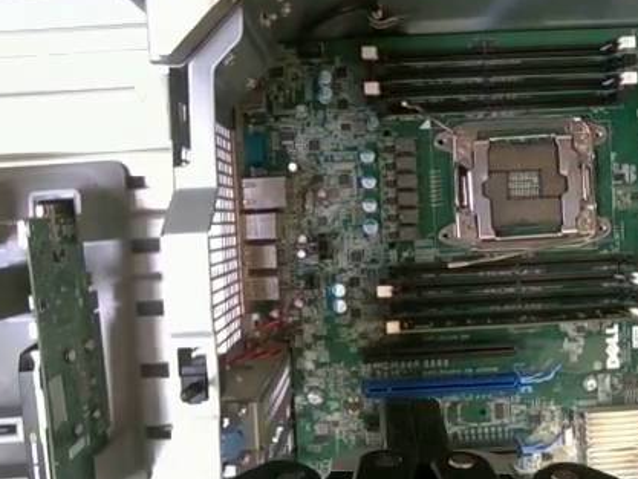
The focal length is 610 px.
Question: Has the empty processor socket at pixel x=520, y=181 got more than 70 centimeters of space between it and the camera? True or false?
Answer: False.

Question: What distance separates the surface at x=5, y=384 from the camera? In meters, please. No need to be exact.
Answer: The depth is 0.39 meters.

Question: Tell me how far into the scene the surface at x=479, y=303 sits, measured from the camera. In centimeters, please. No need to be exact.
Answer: About 35 centimeters.

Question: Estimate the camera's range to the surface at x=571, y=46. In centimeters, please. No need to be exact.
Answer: 34 centimeters.

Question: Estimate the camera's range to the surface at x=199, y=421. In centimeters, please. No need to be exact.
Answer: 21 centimeters or so.

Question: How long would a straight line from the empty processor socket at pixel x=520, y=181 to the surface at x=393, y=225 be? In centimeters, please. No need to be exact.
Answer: The distance is about 8 centimeters.

